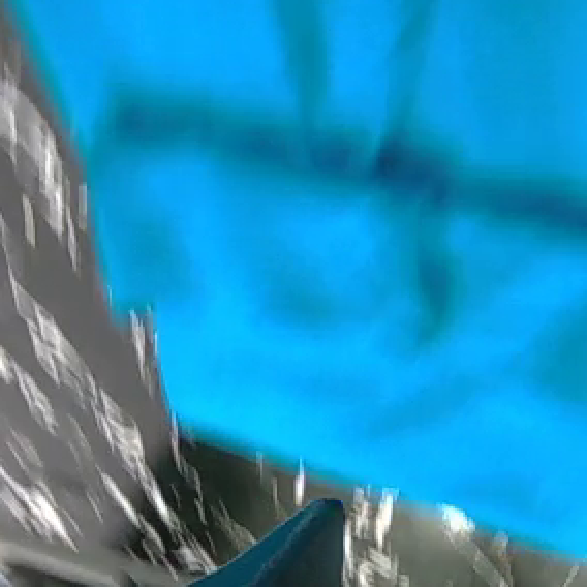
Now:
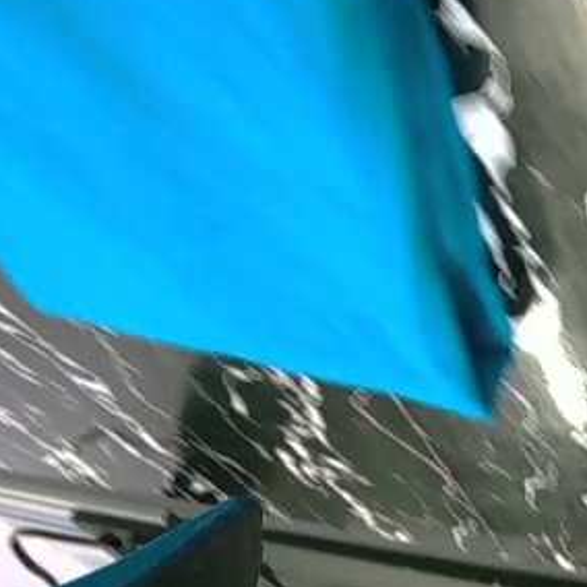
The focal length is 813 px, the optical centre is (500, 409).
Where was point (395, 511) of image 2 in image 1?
out of view
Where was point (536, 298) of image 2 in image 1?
out of view
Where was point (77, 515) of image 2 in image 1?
[5, 560]
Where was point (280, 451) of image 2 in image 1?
hidden
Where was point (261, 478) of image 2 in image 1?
hidden
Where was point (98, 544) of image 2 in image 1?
out of view
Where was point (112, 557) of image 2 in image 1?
out of view
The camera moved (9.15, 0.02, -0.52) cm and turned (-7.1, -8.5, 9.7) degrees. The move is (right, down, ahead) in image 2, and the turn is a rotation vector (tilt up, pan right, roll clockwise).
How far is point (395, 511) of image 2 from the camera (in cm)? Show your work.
Match in image 1: out of view, so can't triangulate
Estimated depth ≈ 42.8 cm
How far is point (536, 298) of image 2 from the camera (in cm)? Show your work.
Match in image 1: out of view, so can't triangulate
Estimated depth ≈ 24.7 cm
